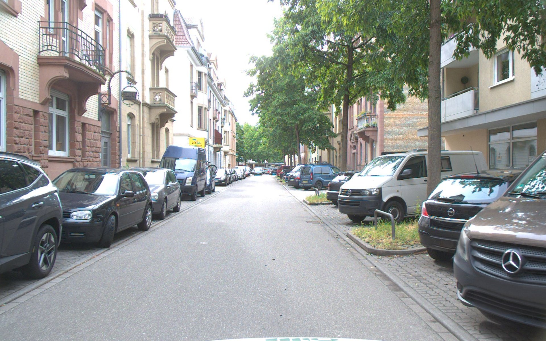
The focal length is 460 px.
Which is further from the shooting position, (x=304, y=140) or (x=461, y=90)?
(x=304, y=140)

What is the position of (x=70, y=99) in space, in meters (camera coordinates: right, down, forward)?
(-7.02, -2.20, 15.57)

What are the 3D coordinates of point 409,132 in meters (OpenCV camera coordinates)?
(9.72, -2.50, 33.84)

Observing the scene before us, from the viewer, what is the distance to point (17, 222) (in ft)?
18.1

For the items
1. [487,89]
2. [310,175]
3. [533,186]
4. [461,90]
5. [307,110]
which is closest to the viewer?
[533,186]

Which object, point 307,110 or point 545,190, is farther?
point 307,110

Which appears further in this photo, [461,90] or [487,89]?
[461,90]

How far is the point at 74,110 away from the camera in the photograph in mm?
15579

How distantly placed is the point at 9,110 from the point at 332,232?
8731 mm

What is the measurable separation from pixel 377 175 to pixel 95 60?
977cm

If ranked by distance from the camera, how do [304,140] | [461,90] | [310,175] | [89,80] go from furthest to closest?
1. [304,140]
2. [310,175]
3. [461,90]
4. [89,80]

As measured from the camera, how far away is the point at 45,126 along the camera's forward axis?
14073 millimetres

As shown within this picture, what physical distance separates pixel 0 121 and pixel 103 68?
4882 millimetres

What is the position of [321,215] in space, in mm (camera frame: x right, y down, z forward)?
(1523, 1563, 15860)

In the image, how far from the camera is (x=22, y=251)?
5.70 m

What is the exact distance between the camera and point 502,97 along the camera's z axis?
1881cm

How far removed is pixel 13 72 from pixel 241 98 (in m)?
37.6

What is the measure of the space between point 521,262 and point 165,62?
27587 millimetres

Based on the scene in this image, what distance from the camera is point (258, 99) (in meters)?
48.0

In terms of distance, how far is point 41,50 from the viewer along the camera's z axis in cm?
1316

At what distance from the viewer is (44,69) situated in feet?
42.9

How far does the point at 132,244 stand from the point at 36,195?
3210 millimetres

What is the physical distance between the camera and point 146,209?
1105 cm
